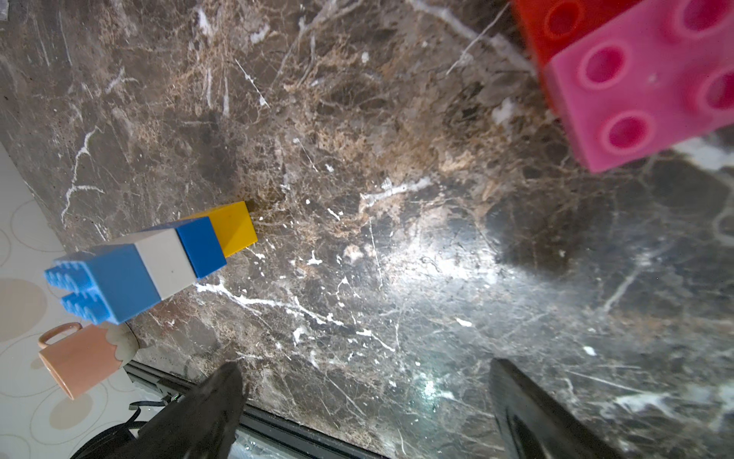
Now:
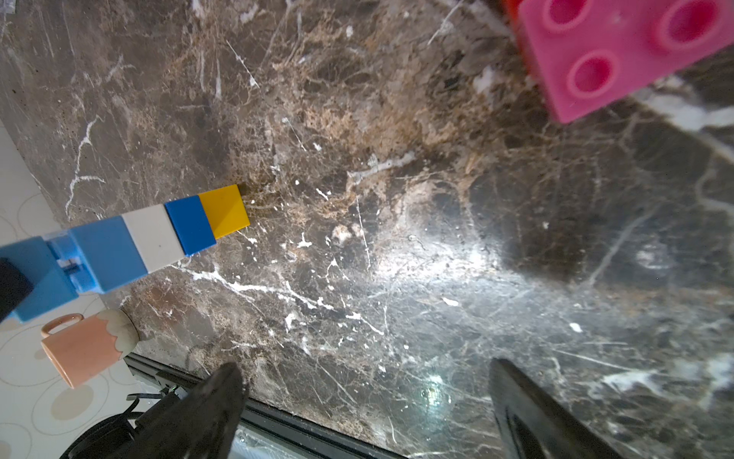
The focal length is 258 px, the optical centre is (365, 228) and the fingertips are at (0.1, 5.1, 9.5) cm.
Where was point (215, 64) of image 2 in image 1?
[222, 82]
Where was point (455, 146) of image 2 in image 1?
[472, 174]
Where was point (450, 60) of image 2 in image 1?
[469, 91]
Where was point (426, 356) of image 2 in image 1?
[437, 373]
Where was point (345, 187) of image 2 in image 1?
[358, 208]
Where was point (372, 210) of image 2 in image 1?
[386, 232]
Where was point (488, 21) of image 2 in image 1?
[509, 55]
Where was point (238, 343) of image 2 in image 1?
[244, 354]
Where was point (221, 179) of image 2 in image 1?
[227, 195]
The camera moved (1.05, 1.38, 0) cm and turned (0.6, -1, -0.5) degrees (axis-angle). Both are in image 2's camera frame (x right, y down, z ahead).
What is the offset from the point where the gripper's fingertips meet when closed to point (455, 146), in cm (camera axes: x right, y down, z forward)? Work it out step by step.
In image 1: (472, 174)
Lens distortion: small
With the camera's turn undone = (472, 174) rotated by (-0.6, 1, 0.5) degrees = (478, 177)
Shift in y = 177 - 146 = 31 px
Pixels from centre = 177 - 228 = -51 px
Depth = (focal length * move down - pixels from centre * move ahead) / shift = (258 * 1.38 - (-51) * 0) / 31 = (356.04 - 0) / 31 = 356.04 / 31 = 11.5 cm
Right of the camera ≈ 4.0 cm
Down from the camera ≈ -3.4 cm
From the fingertips = (right, down, depth) - fingertips = (4.0, -3.4, 11.5) - (0.1, 5.1, 9.5) = (3.9, -8.5, 2.0) cm
Would the fingertips close on that exact spot? no
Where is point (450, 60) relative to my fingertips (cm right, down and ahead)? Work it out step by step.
In image 1: (469, 91)
Lens distortion: small
With the camera's turn undone = (469, 91) rotated by (-0.6, 1, 0.5) degrees = (475, 94)
Shift in y = 94 - 60 = 34 px
Pixels from centre = 94 - 228 = -134 px
Depth = (focal length * move down - pixels from centre * move ahead) / shift = (258 * 1.38 - (-134) * 0) / 34 = (356.04 - 0) / 34 = 356.04 / 34 = 10.5 cm
Right of the camera ≈ 3.5 cm
Down from the camera ≈ -6.4 cm
From the fingertips = (right, down, depth) - fingertips = (3.5, -6.4, 10.5) - (0.1, 5.1, 9.5) = (3.4, -11.5, 1.0) cm
Would the fingertips close on that exact spot? no
